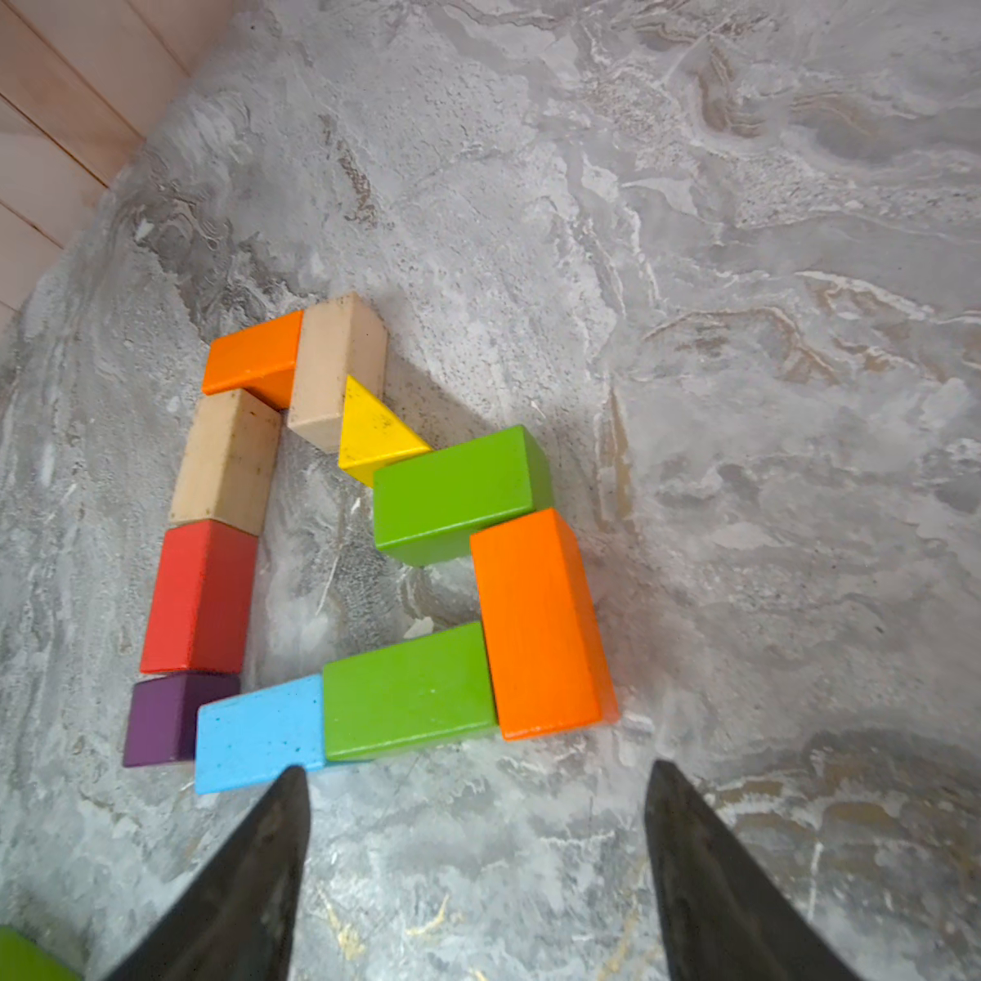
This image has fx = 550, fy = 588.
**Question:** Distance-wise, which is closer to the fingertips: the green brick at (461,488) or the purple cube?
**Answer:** The green brick

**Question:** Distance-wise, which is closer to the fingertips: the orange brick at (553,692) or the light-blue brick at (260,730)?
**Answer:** The orange brick

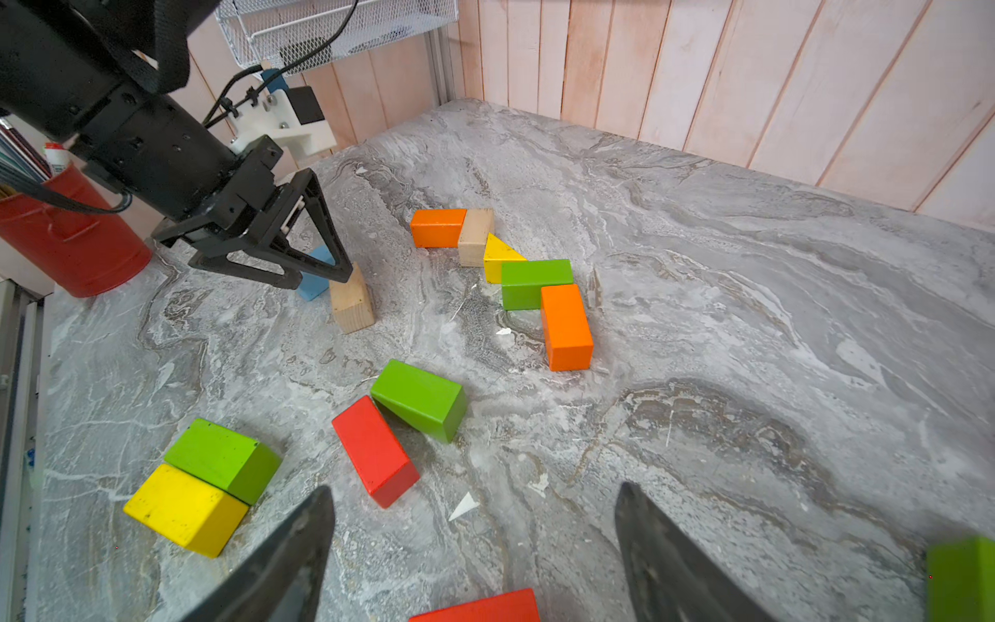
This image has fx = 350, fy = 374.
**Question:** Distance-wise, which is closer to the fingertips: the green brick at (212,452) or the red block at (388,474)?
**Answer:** The red block

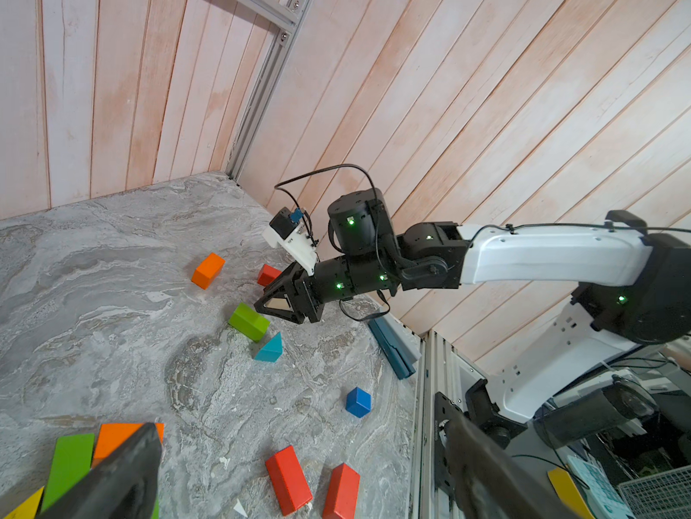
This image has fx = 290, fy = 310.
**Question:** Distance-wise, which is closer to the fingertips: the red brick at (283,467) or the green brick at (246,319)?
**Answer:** The red brick

